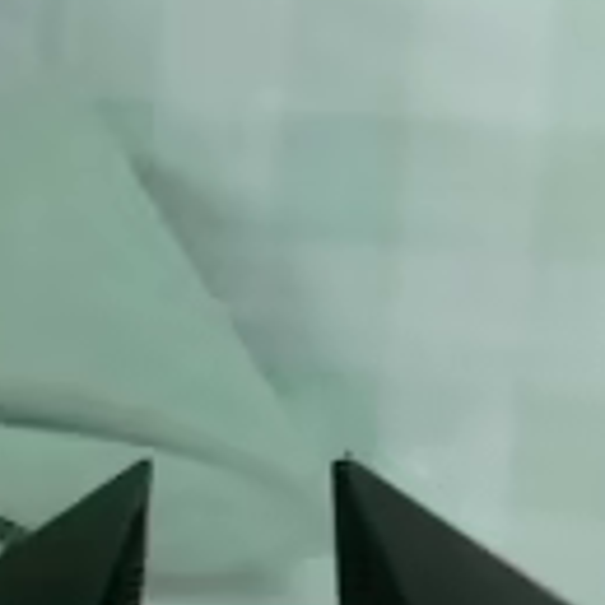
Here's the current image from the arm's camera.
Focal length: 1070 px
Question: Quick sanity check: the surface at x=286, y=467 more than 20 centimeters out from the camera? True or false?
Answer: True

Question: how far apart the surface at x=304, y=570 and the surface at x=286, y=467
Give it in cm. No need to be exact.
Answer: ~4 centimeters

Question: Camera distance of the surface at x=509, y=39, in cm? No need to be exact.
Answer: ~32 centimeters

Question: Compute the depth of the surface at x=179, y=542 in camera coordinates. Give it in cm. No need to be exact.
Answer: ~34 centimeters

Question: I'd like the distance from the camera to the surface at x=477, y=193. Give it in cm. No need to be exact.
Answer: ~32 centimeters

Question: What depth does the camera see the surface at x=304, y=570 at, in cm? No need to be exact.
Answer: ~34 centimeters

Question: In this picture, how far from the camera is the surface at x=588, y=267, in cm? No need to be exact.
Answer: ~32 centimeters

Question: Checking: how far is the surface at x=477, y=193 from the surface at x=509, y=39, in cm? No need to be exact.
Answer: ~5 centimeters

